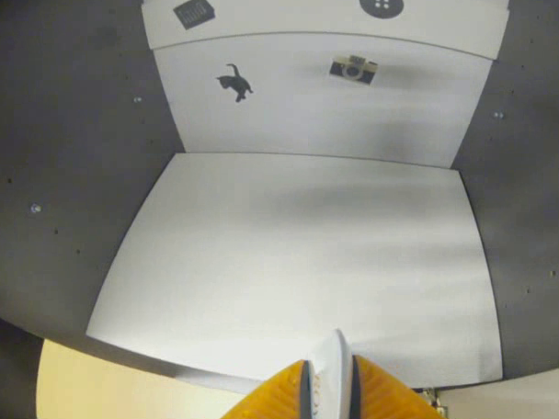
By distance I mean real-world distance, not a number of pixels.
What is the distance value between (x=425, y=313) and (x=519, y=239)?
0.320 ft

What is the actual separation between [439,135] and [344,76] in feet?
0.427

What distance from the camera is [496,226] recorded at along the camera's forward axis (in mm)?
203

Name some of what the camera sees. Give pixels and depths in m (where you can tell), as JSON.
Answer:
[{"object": "round button", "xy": [381, 3]}, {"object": "open cabinet", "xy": [11, 178]}, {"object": "dark square", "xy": [194, 12]}, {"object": "back wall", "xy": [323, 101], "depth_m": 0.298}, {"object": "black cat", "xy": [235, 83], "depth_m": 0.297}]

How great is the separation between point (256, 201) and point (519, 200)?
231 millimetres

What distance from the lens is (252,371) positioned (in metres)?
0.176

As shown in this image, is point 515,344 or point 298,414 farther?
point 515,344

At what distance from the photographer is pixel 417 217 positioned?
0.262 meters

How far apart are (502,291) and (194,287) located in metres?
0.246

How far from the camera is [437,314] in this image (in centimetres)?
19.0

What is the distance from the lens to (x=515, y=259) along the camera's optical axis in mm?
167

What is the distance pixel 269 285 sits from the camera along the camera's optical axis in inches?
8.88

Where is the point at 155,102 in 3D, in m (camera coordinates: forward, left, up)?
(0.303, 0.144, 0.141)

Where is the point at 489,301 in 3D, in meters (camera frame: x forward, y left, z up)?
(0.188, -0.168, -0.082)

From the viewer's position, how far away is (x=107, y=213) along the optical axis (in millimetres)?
251

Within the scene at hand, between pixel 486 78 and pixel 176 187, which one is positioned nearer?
pixel 486 78

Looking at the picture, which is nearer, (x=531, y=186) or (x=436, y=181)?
(x=531, y=186)

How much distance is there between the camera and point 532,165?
0.155 m
